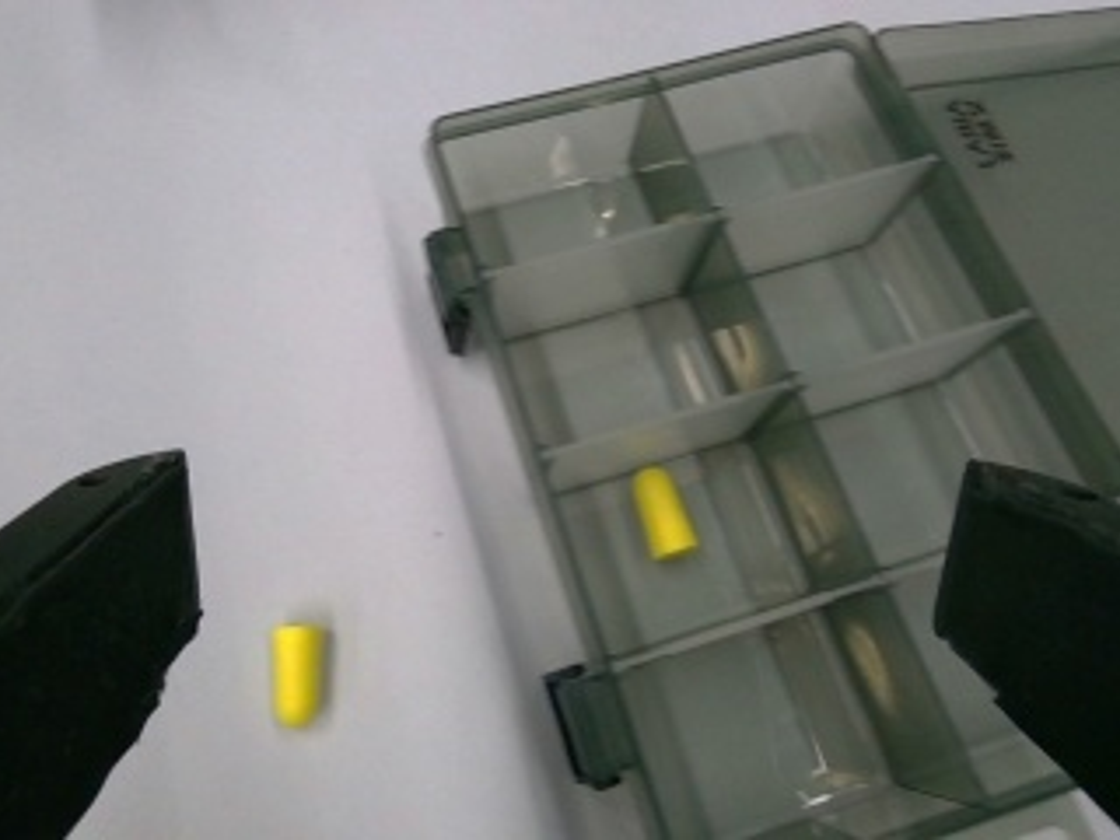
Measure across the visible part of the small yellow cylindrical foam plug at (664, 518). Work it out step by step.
True size ≈ 2.4 cm
Edges: (647, 467), (676, 554)
Size in the image = √((676 - 647)² + (554 - 467)²) = 92 px
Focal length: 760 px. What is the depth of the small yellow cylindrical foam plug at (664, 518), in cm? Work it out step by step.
Distance = focal length · true size / size in the image = 760 · 2.4 / 92 = 19.8 cm
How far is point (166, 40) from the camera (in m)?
0.269
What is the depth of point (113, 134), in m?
0.255
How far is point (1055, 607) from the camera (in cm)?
7.3
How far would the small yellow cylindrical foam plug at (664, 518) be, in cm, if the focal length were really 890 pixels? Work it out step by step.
Distance = focal length · true size / size in the image = 890 · 2.4 / 92 = 23.2 cm
